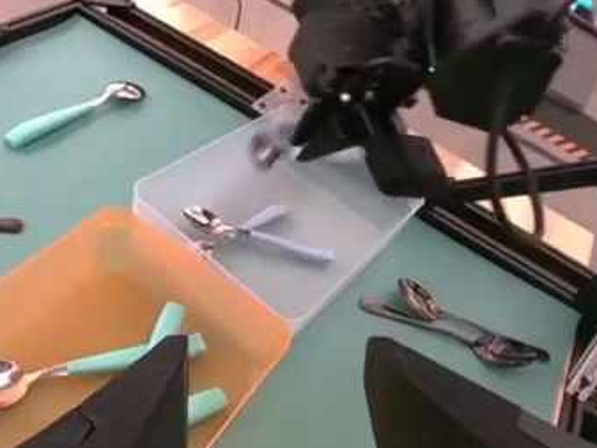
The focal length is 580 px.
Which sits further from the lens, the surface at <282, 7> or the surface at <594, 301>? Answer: the surface at <282, 7>
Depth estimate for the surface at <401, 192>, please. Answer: about 16.4 in
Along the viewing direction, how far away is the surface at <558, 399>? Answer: about 22.7 in
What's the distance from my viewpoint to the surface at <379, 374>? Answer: about 3.9 in
